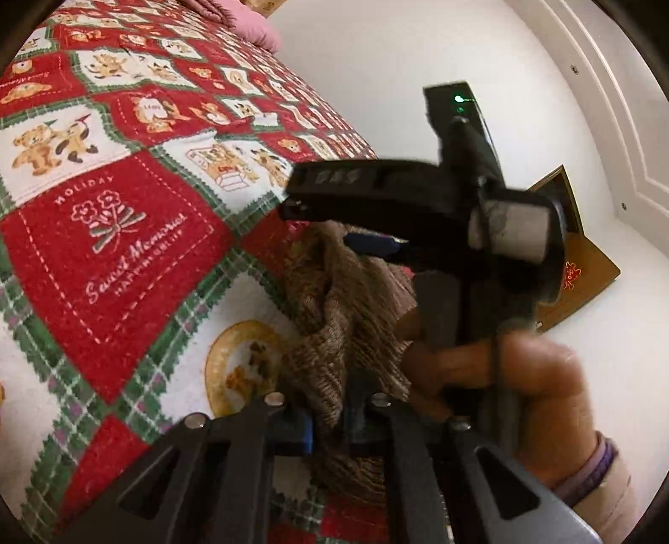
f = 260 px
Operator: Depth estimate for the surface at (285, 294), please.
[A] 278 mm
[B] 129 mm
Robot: B
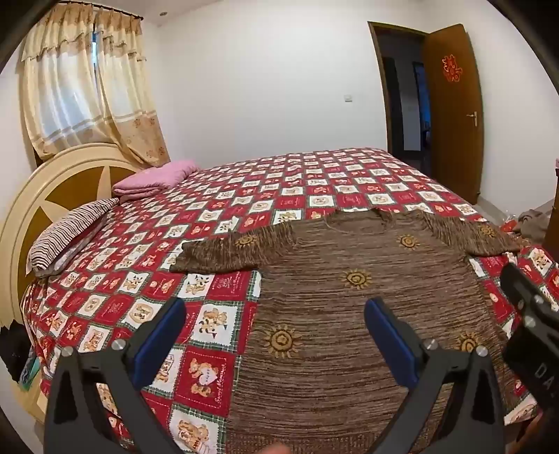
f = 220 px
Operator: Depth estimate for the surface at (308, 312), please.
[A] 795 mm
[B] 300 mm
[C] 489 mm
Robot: B
